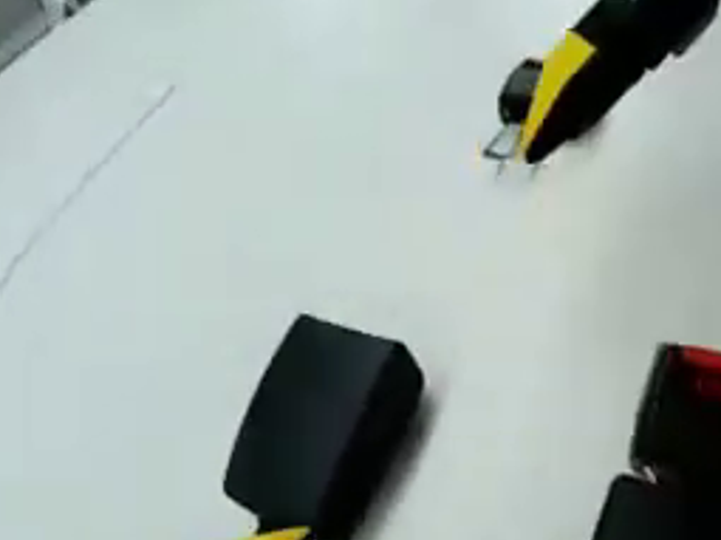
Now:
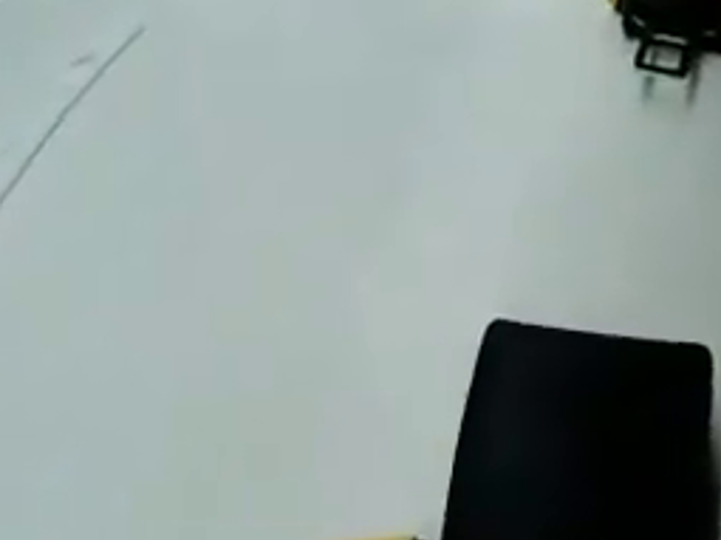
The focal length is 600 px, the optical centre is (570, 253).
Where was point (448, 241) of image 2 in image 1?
[346, 248]
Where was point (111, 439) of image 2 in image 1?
[123, 345]
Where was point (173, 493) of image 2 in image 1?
[152, 377]
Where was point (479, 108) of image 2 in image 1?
[396, 161]
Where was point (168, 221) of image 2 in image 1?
[186, 218]
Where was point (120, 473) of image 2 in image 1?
[123, 364]
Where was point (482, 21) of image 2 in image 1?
[425, 94]
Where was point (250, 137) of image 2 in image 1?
[249, 167]
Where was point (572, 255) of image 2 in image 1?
[416, 264]
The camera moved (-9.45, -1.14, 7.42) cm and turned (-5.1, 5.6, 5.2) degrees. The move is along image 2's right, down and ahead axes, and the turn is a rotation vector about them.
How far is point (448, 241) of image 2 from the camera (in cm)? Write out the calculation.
In image 1: (346, 248)
Lens distortion: too large to triangulate
Depth ≈ 18.2 cm
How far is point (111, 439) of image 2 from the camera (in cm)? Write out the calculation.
In image 1: (123, 345)
Lens distortion: too large to triangulate
Depth ≈ 13.7 cm
